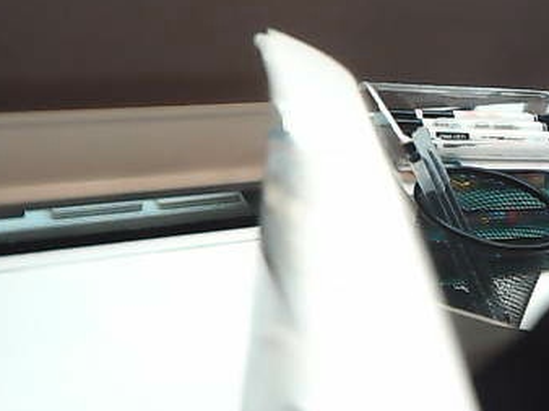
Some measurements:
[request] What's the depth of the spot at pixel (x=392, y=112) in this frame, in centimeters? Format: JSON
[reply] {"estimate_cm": 58.0}
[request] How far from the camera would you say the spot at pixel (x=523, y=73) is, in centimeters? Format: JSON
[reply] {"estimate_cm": 73.9}
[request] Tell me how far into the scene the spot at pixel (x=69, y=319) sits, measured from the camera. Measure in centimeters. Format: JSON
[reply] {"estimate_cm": 44.8}
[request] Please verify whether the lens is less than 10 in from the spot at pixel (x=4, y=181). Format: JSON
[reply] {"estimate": false}
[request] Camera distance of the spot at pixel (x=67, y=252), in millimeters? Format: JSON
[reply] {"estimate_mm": 502}
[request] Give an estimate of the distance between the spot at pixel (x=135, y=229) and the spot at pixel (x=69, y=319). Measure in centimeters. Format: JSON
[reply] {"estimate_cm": 10.2}
